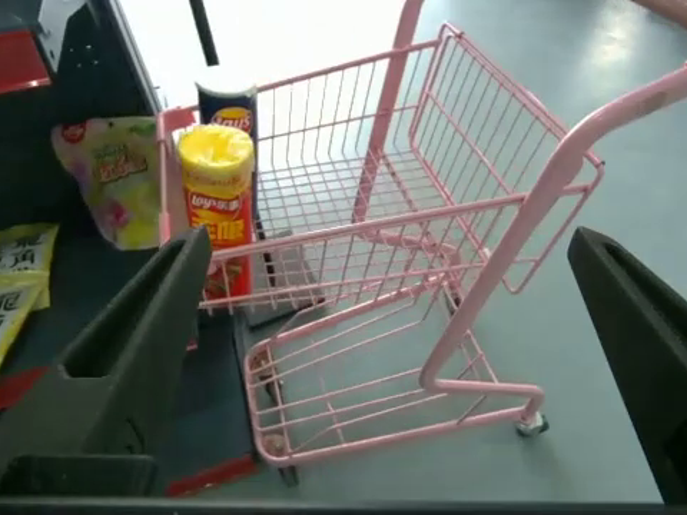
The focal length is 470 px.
Looking through the camera, the spot at pixel 550,472 is about 1024 millimeters away.
Looking through the camera, the spot at pixel 130,149 is about 702 millimeters away.
Looking through the camera, the spot at pixel 606,27 is about 2530 millimeters away.
Looking through the camera, the spot at pixel 365,435 is about 1070 millimeters away.
Looking through the camera, the spot at pixel 314,369 is about 1184 millimeters away.
Looking through the camera, the spot at pixel 577,358 is about 1188 millimeters away.
The spot at pixel 334,491 has a depth from the camera of 999 millimeters.
